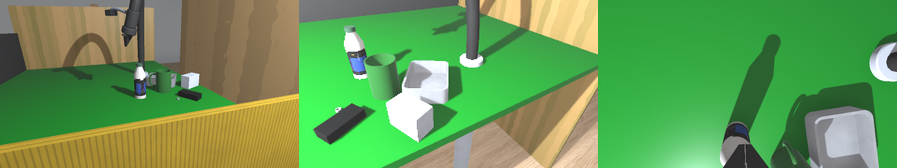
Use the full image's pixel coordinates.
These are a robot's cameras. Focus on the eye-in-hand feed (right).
I'm aiming for the mug: left or right from here?
Answer:
right
In the robot's wrist image, does the tool tip move up or down to aim at the mug?
Answer:
down
Am I closer to the bottle or to the tray?
Answer:
bottle
